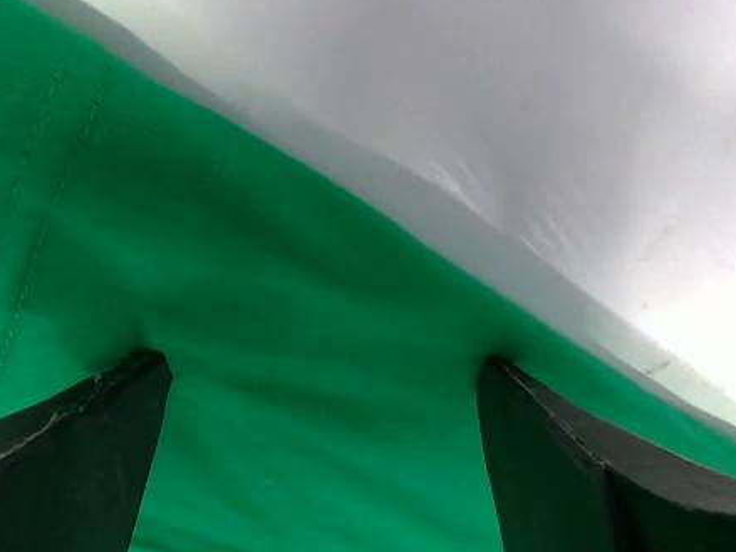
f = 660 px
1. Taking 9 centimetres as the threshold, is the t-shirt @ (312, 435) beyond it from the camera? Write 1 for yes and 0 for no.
1
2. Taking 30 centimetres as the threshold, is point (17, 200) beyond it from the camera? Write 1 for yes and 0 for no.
0
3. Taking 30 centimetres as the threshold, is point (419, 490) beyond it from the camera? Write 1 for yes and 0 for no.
0
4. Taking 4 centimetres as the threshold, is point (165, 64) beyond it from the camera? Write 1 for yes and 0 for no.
1
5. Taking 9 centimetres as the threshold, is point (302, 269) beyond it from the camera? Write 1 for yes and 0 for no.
1
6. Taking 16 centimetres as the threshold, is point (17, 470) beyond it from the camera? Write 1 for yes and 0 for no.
0
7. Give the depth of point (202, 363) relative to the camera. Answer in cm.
14
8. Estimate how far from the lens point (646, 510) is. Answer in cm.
7
